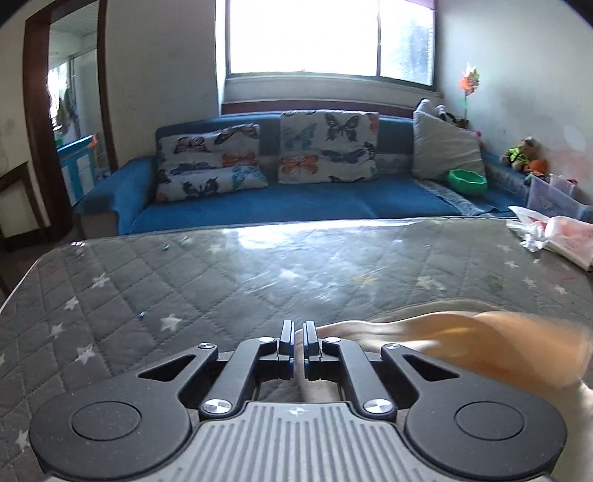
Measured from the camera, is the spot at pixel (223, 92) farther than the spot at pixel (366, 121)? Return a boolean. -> true
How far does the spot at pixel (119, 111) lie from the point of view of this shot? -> 1.34 m
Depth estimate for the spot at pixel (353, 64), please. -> 2.03 m
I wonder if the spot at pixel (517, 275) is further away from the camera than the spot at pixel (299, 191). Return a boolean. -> false
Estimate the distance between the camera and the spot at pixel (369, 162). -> 1.56 m
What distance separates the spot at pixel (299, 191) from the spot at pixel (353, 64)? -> 1.67 m
